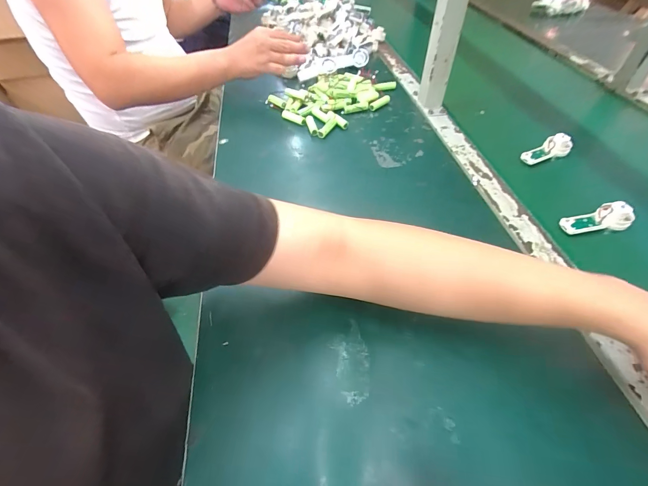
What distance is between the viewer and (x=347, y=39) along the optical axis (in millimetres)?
814

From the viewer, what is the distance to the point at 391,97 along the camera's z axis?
659 millimetres

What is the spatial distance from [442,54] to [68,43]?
0.684m

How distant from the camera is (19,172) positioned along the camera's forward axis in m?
0.163

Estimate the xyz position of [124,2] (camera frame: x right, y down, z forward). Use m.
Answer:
(-0.461, -0.555, 0.747)

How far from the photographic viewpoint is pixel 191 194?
0.738 feet

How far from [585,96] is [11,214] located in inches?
40.43

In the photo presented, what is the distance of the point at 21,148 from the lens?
0.535ft

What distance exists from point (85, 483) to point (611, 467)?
407 mm

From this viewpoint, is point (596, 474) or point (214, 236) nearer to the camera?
point (214, 236)

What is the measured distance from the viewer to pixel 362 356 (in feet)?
1.065

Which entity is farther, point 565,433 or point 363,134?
point 363,134

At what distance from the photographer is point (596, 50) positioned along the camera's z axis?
1.169m

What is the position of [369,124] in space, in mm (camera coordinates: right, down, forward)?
(86, -223, 606)

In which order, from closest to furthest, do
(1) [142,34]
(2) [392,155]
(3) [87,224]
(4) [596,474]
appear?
1. (3) [87,224]
2. (4) [596,474]
3. (2) [392,155]
4. (1) [142,34]

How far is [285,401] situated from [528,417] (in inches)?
8.73

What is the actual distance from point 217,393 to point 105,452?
3.68 inches

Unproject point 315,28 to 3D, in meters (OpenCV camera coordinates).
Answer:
(-0.021, -0.519, 0.785)

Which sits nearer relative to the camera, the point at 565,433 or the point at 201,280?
the point at 201,280

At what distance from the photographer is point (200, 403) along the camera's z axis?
303 mm

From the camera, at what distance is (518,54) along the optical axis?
952 mm

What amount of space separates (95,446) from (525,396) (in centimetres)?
35.6

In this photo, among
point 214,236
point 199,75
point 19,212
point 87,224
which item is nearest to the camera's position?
point 19,212
